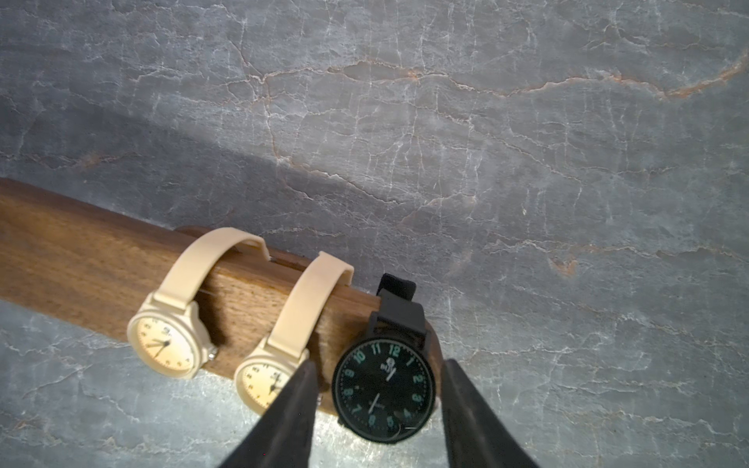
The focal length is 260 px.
camera range to the black watch located at <383, 376> (meters): 0.088
width (the black watch located at <383, 376>) (meters): 0.030
camera depth of the chunky watch located at <266, 369> (meters): 0.100
